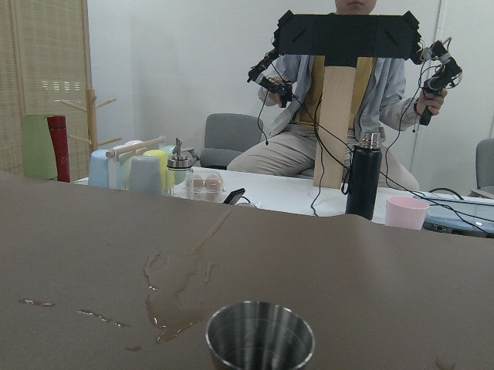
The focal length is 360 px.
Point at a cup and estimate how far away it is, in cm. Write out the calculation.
Location: (251, 335)
Endpoints: (206, 335), (312, 335)
Size in the image = 312 - 206 = 106 px
Physical size: about 4.6 cm
Distance from the camera = focal length * physical size / size in the image = 360 * 4.6 / 106 = 15.6 cm
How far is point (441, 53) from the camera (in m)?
1.078
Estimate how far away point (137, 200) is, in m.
0.673
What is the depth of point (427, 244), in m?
0.541
